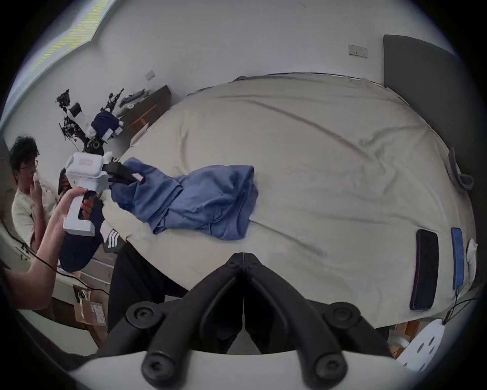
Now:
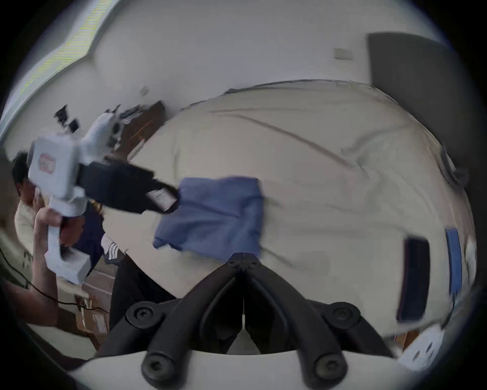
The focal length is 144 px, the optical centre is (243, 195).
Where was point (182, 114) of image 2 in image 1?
[189, 99]
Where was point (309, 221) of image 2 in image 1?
[331, 209]
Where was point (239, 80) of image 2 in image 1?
[249, 69]
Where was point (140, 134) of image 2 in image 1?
[143, 118]
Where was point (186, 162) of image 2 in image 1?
[195, 144]
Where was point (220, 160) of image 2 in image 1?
[233, 143]
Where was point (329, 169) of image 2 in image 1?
[348, 159]
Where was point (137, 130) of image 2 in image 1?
[140, 114]
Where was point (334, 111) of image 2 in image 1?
[348, 105]
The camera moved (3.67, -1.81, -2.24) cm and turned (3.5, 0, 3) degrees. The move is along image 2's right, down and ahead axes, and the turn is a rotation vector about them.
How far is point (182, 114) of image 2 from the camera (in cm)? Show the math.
Match in image 1: (189, 99)
Lens distortion: too large to triangulate
Depth by eye ≈ 119.7 cm
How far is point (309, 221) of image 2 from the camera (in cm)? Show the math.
Match in image 1: (331, 209)
Lens distortion: too large to triangulate
Depth by eye ≈ 24.9 cm
